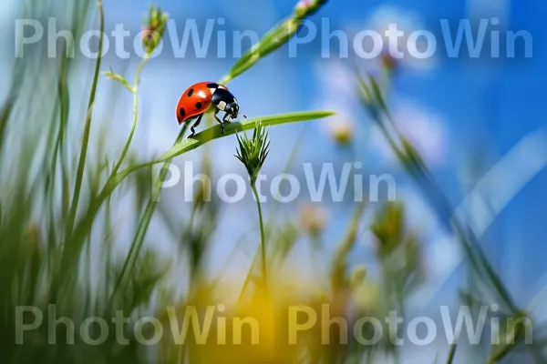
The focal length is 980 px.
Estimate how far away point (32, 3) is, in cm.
8.5
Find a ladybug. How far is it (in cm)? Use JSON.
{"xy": [204, 102], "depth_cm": 12.2}
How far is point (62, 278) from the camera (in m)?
0.078
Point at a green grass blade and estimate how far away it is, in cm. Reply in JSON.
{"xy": [228, 131], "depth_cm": 9.8}
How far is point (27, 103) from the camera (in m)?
0.083
